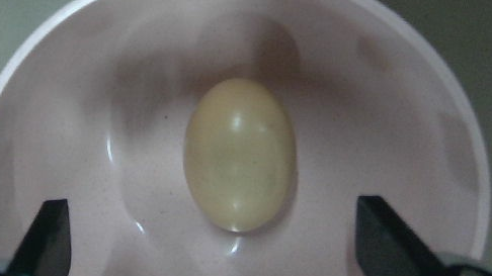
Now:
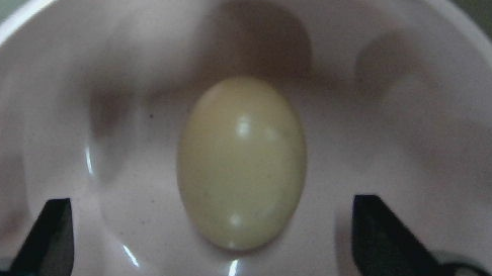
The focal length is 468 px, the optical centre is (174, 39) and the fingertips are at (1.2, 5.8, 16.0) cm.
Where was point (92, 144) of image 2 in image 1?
[114, 141]
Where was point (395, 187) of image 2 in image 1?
[380, 174]
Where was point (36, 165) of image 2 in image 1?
[68, 159]
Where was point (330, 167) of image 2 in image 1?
[323, 156]
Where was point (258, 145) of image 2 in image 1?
[250, 136]
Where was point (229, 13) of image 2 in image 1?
[226, 25]
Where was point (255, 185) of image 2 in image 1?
[248, 172]
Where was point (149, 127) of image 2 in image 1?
[164, 127]
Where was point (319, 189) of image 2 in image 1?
[313, 177]
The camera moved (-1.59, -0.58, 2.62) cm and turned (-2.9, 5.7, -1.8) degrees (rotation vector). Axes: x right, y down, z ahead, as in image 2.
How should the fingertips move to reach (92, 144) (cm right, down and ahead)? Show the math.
Same point in image 1: (114, 141)
Lens distortion: small
Corrected for the turn = (114, 141) rotated by (2.9, -5.7, 1.8) degrees = (64, 115)
Shift in y = 115 − 144 = -29 px
Pixels from centre = 115 − 39 = 76 px
Depth = (focal length × move down − pixels from centre × move ahead) / shift = (468 × (-0.58) − 76 × 2.62) / (-29) = (-271.44 − 199.12) / (-29) = -470.56 / (-29) = 16.2 cm
Right of the camera = (x − centre x) × depth / focal length = (92 − 174) × 16.2 / 468 = -2.8 cm
Down from the camera = (y − centre y) × depth / focal length = (144 − 39) × 16.2 / 468 = 3.6 cm
From the fingertips = (right, down, depth) − fingertips = (-2.8, 3.6, 16.2) − (1.2, 5.8, 16.0) = (-4.0, -2.2, 0.2) cm
Between the fingers? no
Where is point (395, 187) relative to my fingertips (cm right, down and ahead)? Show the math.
Same point in image 1: (380, 174)
Lens distortion: small
Corrected for the turn = (380, 174) rotated by (2.9, -5.7, 1.8) degrees = (321, 150)
Shift in x = 321 − 395 = -74 px
Pixels from centre = 321 − 174 = 147 px
Depth = (focal length × move right − pixels from centre × move ahead) / shift = (468 × (-1.59) − 147 × 2.62) / (-74) = (-744.12 − 385.14) / (-74) = -1129.26 / (-74) = 15.3 cm
Right of the camera = (x − centre x) × depth / focal length = (395 − 174) × 15.3 / 468 = 7.2 cm
Down from the camera = (y − centre y) × depth / focal length = (187 − 39) × 15.3 / 468 = 4.8 cm
From the fingertips = (right, down, depth) − fingertips = (7.2, 4.8, 15.3) − (1.2, 5.8, 16.0) = (6.0, -1.0, -0.7) cm
Between the fingers? no
